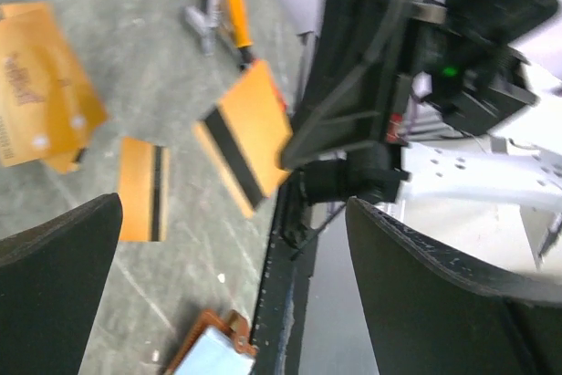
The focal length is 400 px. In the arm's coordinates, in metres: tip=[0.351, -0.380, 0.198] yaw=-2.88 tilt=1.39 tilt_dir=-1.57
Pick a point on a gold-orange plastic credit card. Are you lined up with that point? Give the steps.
Gold-orange plastic credit card: at (142, 182)
Going straight down, the gripper lands at: (13, 241)
Offset right in the image ~ 0.096 m
Offset up in the image ~ 0.063 m
Image right, in the arm's axes = (cos(yaw), sin(yaw)) = (cos(-2.88), sin(-2.88)) = (-0.966, -0.259)
Image up, in the arm's axes = (-sin(yaw), cos(yaw)) = (0.259, -0.966)
Move = offset right * image right + offset up * image up = 0.096 * (-0.966, -0.259) + 0.063 * (0.259, -0.966) = (-0.076, -0.086) m
Goal = tip + move = (0.351, -0.380) + (-0.076, -0.086) = (0.275, -0.466) m
Length of the move = sqrt((-0.076)**2 + (-0.086)**2) = 0.115 m
Lined up (within 0.02 m)? 0.115 >= 0.02, so no
